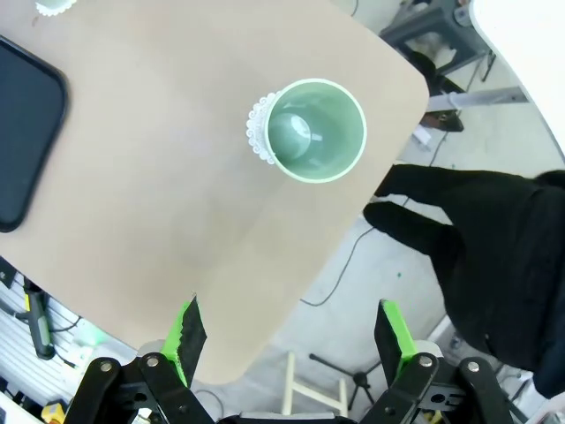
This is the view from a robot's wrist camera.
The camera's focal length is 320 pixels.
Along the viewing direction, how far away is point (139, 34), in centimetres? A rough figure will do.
Its depth is about 35 centimetres.
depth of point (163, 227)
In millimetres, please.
Looks like 412 millimetres.
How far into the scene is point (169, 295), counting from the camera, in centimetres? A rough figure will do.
It's 44 centimetres away.
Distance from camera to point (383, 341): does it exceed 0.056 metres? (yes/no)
yes
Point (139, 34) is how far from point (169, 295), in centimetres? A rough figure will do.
About 37 centimetres.
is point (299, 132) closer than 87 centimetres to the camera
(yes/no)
yes
